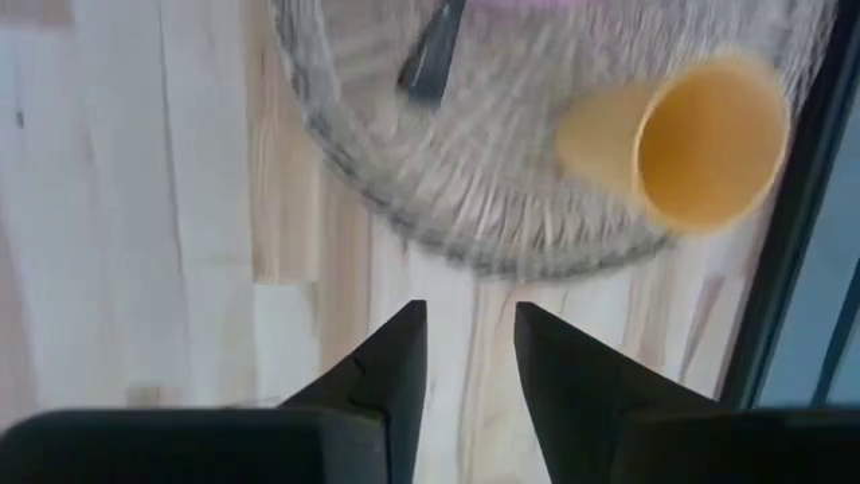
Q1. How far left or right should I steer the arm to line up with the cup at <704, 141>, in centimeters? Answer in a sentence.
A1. The arm's lateral step to align the jaws with the cup at <704, 141> is 13.9 cm right.

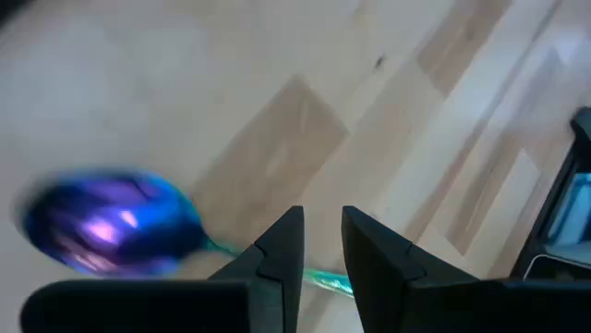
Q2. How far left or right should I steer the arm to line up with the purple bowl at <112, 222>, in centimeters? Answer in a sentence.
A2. The arm's lateral step to align the jaws with the purple bowl at <112, 222> is 8.4 cm left.

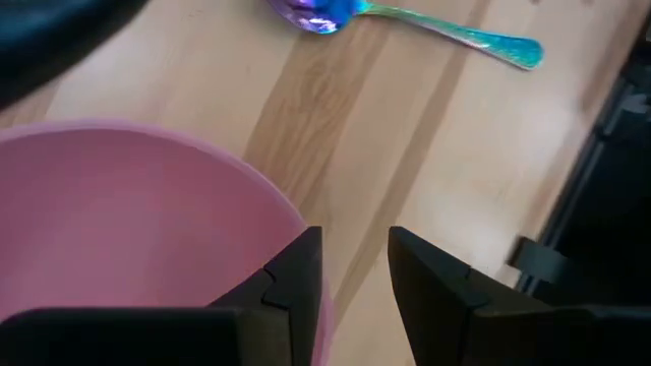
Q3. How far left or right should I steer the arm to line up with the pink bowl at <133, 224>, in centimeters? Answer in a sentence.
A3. The arm's lateral step to align the jaws with the pink bowl at <133, 224> is 10.9 cm left.

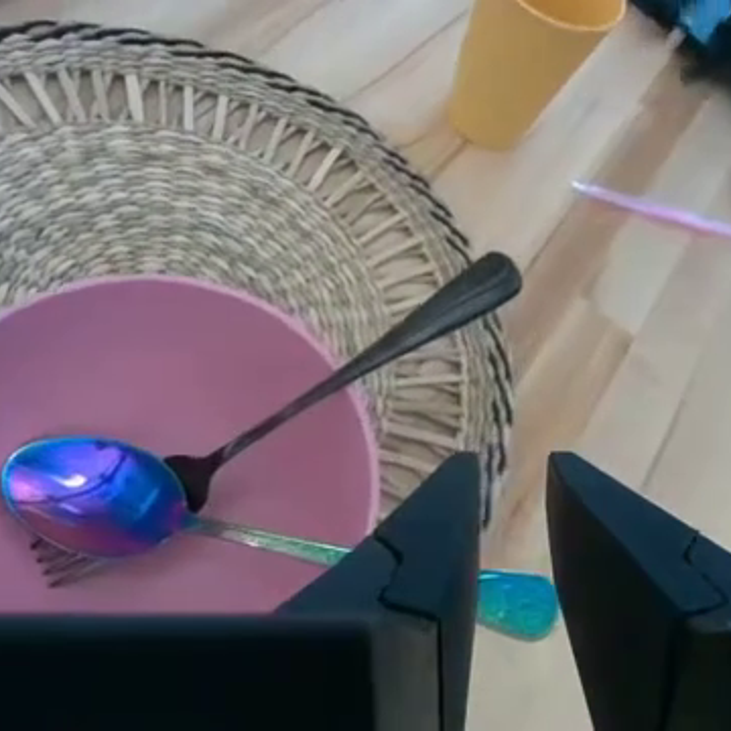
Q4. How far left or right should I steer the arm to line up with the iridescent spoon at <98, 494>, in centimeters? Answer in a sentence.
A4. The arm's lateral step to align the jaws with the iridescent spoon at <98, 494> is 14.1 cm left.

